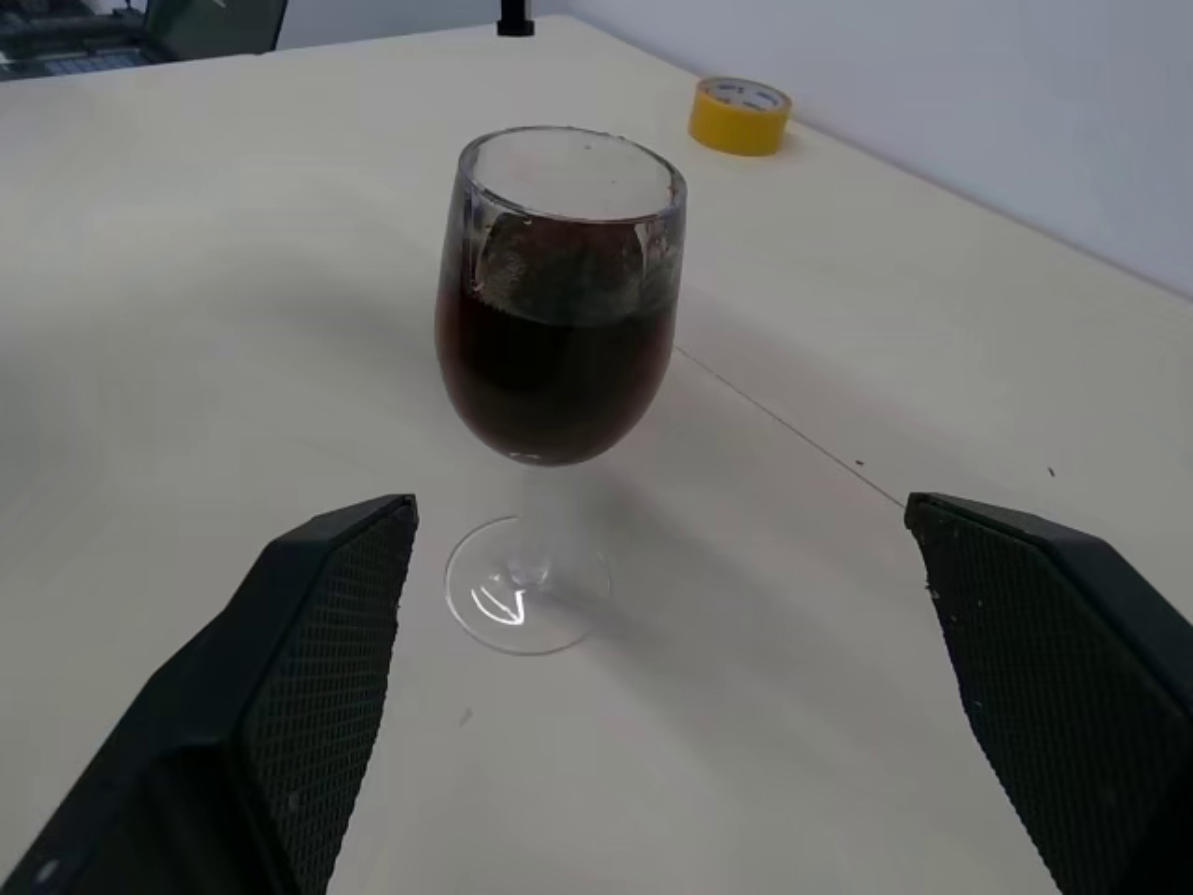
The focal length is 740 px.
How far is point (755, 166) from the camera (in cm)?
63.9
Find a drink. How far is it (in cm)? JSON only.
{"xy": [556, 373], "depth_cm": 19.7}
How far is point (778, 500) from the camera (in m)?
0.337
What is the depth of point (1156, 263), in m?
0.602
